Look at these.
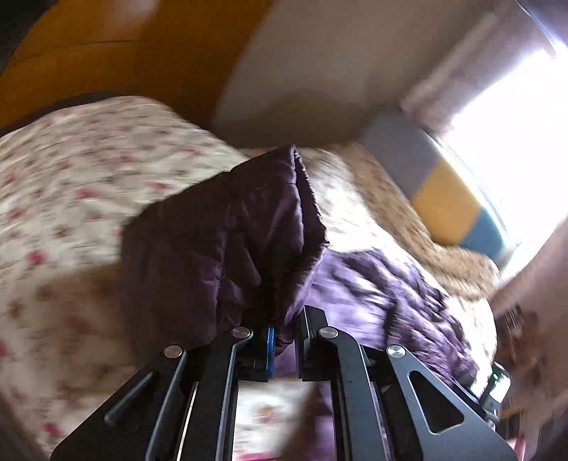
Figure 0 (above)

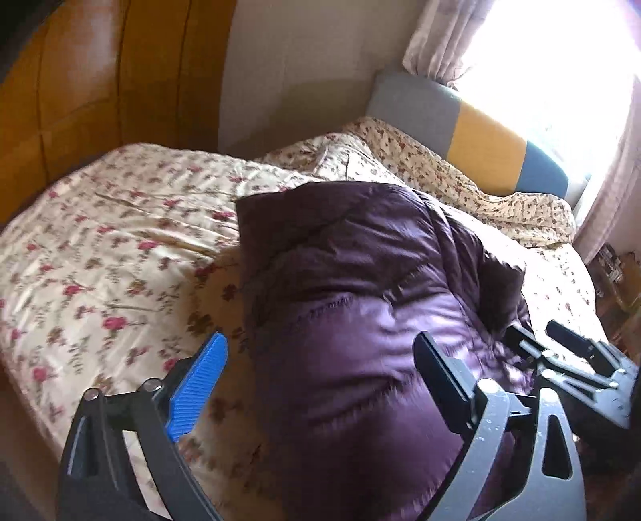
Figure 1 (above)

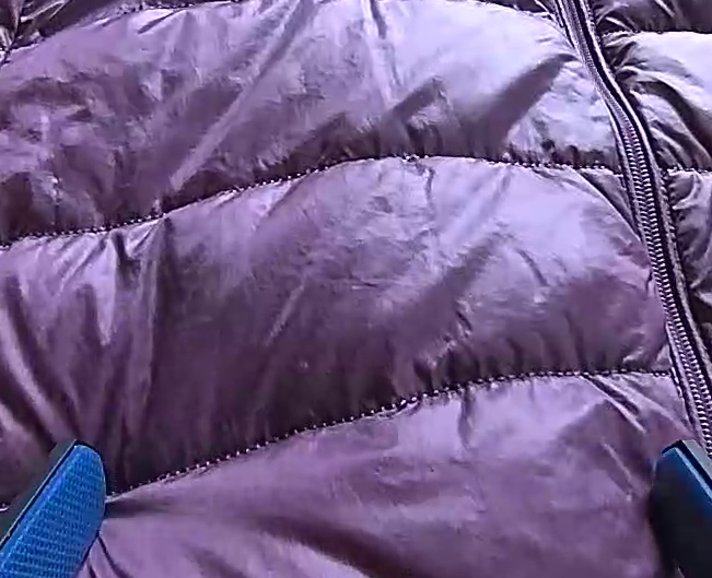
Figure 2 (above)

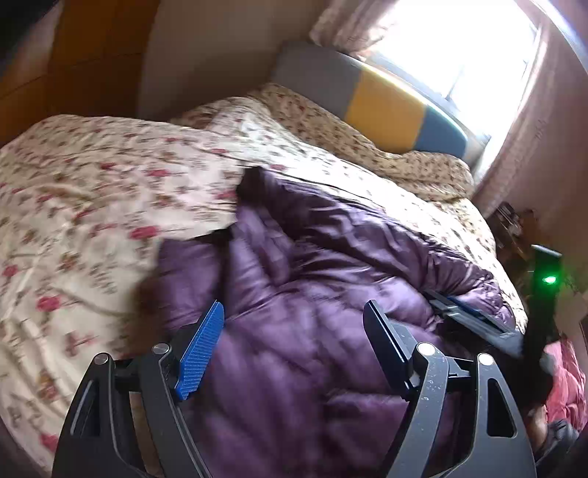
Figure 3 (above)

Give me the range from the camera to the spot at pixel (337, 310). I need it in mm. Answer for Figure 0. around 240 mm
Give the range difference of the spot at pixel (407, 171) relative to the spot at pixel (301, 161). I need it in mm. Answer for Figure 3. around 543 mm
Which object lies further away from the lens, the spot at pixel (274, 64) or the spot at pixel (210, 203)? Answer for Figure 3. the spot at pixel (274, 64)
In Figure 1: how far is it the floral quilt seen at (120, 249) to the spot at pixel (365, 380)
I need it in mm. around 322 mm
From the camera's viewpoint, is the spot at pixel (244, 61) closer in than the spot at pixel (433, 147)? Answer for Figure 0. no
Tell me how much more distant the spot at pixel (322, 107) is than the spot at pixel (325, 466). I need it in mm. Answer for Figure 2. around 42 mm
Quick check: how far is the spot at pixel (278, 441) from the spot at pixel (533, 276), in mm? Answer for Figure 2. around 57 mm
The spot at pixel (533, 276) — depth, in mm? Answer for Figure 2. around 126 mm
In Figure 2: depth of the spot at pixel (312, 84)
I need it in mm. around 147 mm
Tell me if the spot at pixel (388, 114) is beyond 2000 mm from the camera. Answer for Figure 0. no
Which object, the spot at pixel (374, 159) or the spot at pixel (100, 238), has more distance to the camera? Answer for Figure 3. the spot at pixel (374, 159)
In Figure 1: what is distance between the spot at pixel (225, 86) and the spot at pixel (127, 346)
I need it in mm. around 1630 mm
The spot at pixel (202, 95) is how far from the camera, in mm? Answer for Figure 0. around 1115 mm
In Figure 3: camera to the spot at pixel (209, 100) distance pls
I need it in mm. around 1092 mm
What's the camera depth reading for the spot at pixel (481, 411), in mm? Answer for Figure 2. around 109 mm
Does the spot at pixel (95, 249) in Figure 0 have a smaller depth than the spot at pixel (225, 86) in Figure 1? yes
